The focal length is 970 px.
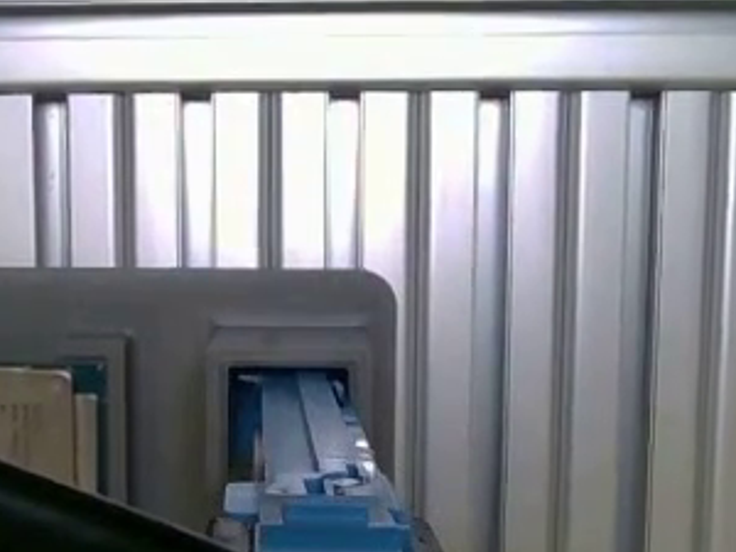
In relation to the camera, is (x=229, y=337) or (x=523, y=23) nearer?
(x=229, y=337)

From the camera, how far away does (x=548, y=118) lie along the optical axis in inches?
10.61

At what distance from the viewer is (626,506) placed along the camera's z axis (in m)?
0.28

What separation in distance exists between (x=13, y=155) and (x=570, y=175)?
0.499 ft

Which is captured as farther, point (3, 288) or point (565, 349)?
point (565, 349)

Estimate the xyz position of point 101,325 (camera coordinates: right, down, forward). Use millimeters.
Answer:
(-72, 13, 254)

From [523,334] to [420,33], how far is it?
0.09 metres

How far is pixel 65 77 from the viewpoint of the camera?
0.842 ft

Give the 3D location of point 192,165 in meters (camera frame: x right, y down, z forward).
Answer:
(-0.048, -0.030, 0.261)

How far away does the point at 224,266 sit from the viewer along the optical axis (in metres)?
0.26

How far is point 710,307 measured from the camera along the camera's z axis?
276 millimetres

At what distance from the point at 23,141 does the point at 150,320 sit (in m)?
0.06

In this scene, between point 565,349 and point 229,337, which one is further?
point 565,349

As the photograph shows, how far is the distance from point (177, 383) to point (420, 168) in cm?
8.8

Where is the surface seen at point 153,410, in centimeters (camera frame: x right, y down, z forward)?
(-5.8, 3.6, 25.6)

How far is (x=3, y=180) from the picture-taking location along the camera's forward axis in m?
0.26

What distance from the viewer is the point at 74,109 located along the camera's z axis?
258mm

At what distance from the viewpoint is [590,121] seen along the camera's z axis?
270mm

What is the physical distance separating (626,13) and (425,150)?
2.57 inches

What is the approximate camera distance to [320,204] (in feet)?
0.87

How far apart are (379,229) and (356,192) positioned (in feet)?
0.04
